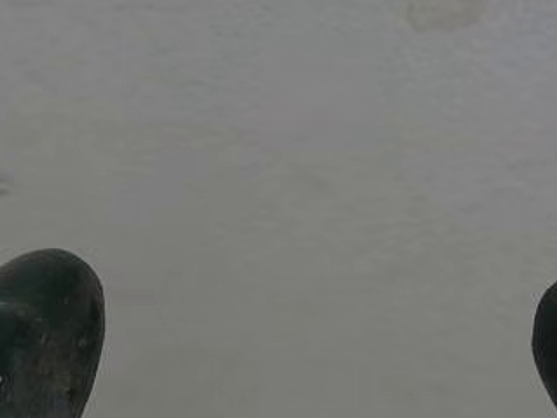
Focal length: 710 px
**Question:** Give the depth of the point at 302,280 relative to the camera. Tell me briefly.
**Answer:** It's about 44.2 centimetres away.

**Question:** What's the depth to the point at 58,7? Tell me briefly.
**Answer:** Its depth is about 35.5 centimetres.

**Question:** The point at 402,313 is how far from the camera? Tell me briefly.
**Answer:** It's roughly 45.7 centimetres from the lens.

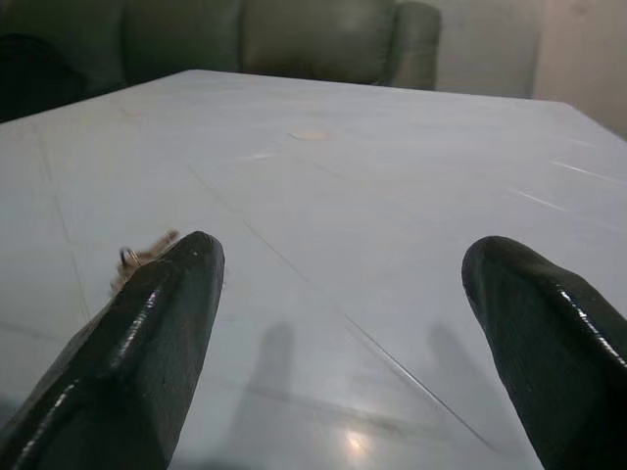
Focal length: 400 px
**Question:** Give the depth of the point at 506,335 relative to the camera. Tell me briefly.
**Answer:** It's about 8.4 centimetres away.

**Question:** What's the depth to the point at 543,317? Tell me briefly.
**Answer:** Its depth is about 7.0 centimetres.

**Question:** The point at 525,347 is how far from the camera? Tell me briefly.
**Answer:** It's roughly 7.7 centimetres from the lens.

